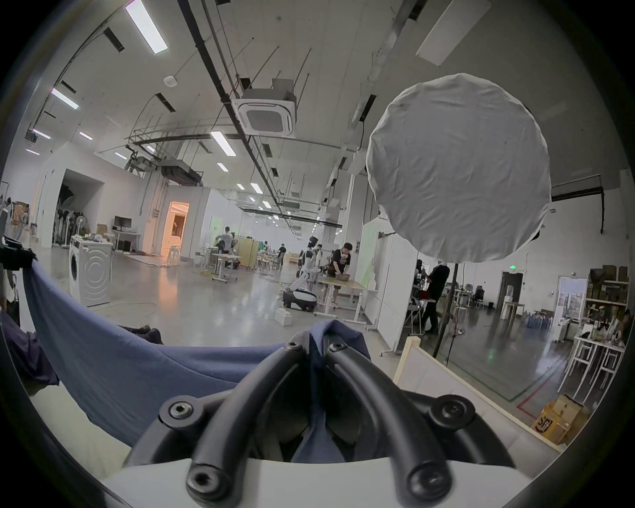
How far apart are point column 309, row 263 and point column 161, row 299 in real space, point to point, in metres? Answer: 2.931
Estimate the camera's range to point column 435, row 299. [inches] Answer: 121.3
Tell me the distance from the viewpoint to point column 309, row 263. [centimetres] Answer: 377.4
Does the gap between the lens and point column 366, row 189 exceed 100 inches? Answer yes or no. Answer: Yes.
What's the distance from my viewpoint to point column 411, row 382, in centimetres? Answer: 61.9
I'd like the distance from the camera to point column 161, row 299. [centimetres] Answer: 248.3
